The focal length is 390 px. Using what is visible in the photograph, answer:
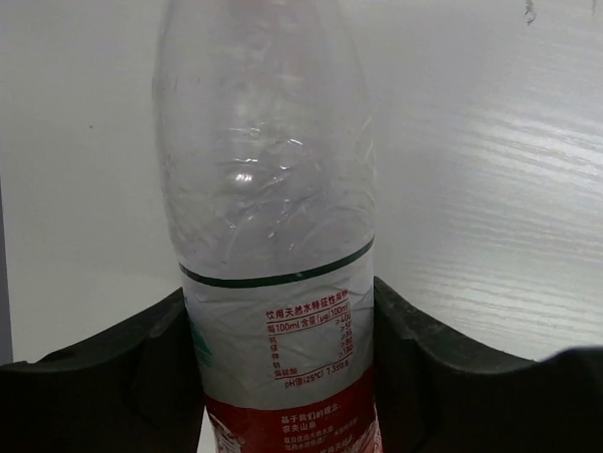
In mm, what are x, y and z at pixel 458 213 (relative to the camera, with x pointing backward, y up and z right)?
(-138, 4, 56)

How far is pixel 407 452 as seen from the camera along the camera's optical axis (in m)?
0.080

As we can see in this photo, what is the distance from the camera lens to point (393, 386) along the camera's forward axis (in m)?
0.092

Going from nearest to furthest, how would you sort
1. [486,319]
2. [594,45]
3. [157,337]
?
[157,337] < [594,45] < [486,319]

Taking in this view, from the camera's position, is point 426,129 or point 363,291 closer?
point 363,291

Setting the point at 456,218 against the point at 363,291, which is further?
the point at 456,218

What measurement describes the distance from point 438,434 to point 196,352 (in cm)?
6.7

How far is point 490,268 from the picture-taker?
0.143 meters

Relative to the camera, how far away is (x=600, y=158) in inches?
5.01

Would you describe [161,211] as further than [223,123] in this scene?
Yes

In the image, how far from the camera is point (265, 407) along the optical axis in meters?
0.096

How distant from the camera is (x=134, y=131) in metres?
0.142

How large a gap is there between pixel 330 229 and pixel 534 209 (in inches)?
3.41

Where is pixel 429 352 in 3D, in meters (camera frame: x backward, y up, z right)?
(-0.070, -0.023, 0.023)

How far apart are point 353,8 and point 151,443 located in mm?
129

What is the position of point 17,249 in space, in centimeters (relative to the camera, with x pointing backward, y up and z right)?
(-16.3, -0.9, -11.8)

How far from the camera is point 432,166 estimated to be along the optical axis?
0.440 ft

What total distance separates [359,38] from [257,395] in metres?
0.109

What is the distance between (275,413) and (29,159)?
0.434 feet

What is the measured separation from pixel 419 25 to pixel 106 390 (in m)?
0.126

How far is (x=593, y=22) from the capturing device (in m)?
0.116

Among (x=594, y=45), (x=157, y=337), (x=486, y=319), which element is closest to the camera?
(x=157, y=337)

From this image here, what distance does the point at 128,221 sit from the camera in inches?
6.02
